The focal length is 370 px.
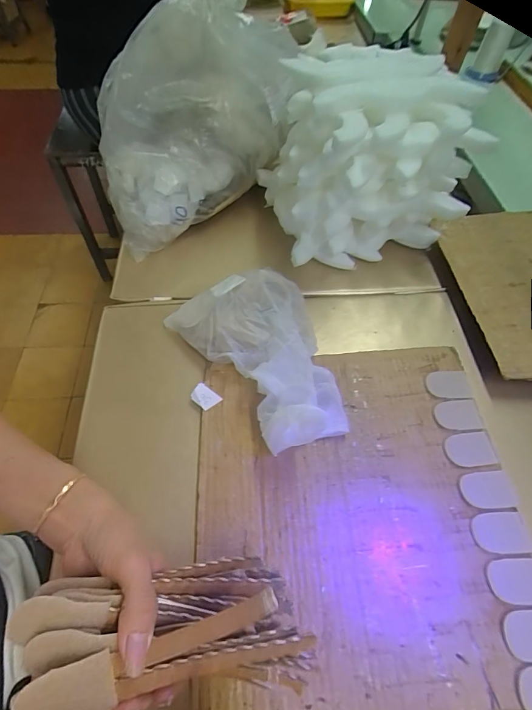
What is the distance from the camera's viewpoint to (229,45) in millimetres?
426

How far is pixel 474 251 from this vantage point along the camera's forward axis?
0.495m

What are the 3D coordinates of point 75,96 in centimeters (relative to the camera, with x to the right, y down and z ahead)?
(-43.8, -59.1, 85.4)

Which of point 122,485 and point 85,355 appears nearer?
point 122,485

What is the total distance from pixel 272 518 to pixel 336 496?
6.1cm

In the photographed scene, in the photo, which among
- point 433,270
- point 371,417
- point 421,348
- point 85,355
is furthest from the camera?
point 85,355

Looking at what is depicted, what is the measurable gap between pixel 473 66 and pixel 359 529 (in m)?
0.918

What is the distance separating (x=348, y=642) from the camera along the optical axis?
0.282m

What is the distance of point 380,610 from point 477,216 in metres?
0.506

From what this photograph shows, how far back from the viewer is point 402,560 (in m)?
0.313

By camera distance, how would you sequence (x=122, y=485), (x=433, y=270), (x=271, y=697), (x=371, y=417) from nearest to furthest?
(x=271, y=697) → (x=122, y=485) → (x=371, y=417) → (x=433, y=270)

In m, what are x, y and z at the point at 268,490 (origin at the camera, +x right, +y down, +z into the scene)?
(0.002, 0.124, 0.341)

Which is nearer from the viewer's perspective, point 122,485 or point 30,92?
point 122,485

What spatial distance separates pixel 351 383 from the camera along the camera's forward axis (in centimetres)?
40.2

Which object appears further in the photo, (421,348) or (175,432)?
(421,348)

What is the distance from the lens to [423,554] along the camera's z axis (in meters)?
0.316

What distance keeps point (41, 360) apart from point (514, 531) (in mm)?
1302

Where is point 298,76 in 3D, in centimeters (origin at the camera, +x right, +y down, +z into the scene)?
(3.9, -33.7, 45.2)

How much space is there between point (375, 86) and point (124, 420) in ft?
1.477

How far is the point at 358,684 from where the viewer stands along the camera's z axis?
0.882 ft

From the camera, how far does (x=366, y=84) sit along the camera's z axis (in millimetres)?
414

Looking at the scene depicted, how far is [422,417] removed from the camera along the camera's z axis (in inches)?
15.14

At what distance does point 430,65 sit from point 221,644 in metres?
0.618
